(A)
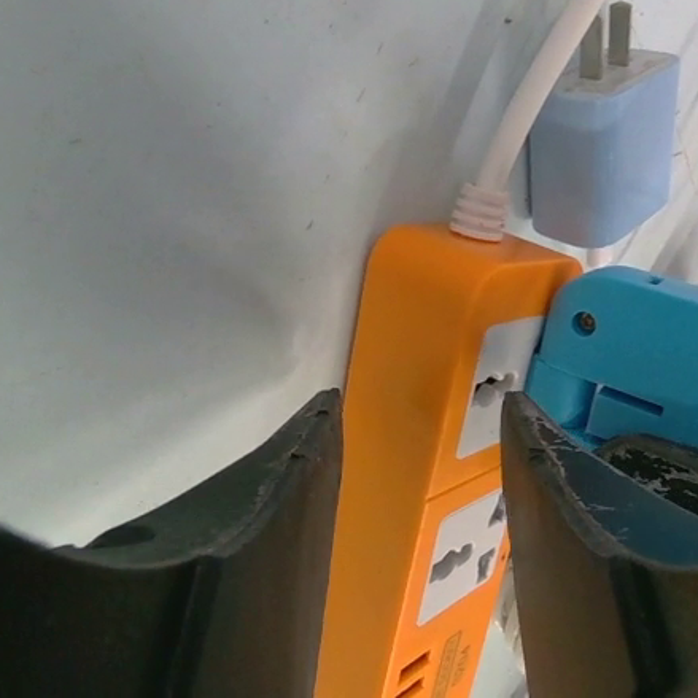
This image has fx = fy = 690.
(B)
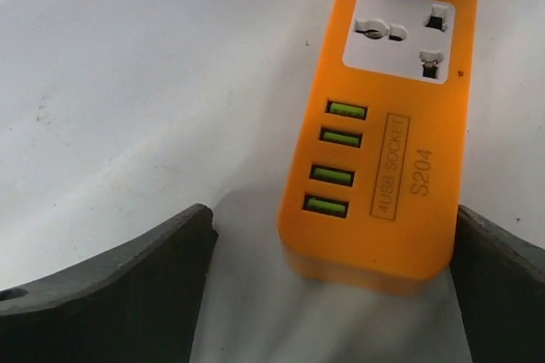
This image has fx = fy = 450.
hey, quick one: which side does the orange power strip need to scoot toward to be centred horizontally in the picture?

left

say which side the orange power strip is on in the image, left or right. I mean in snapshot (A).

right

